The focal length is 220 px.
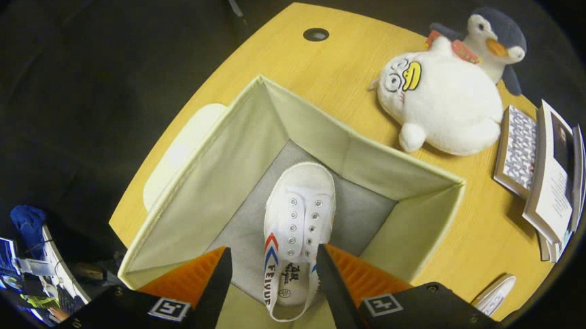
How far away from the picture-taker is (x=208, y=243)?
0.29 meters

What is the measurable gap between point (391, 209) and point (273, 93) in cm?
23.1

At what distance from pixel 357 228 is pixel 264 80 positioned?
0.790ft

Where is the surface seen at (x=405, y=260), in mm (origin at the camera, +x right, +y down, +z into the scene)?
(88, 84, 141)

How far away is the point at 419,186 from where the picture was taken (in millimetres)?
178

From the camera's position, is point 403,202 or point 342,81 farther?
point 342,81

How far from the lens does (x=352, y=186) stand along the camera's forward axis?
305 mm

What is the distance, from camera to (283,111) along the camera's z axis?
0.23 metres

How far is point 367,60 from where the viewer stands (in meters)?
0.38

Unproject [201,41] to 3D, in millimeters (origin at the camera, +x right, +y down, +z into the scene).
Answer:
(-343, -556, 689)

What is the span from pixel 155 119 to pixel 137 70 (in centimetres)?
24.1

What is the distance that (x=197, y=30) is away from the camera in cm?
63.8

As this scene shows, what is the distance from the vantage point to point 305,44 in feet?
1.37

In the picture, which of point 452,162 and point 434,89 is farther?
point 452,162

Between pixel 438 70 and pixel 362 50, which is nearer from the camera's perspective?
pixel 438 70

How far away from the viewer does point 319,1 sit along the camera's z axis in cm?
47.9

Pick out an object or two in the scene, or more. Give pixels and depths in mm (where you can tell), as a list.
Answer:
- white plush duck (446, 106): 222 mm
- grey penguin toy (495, 42)
- pale cream fabric storage box (212, 180): 211 mm

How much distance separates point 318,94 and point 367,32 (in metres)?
0.25
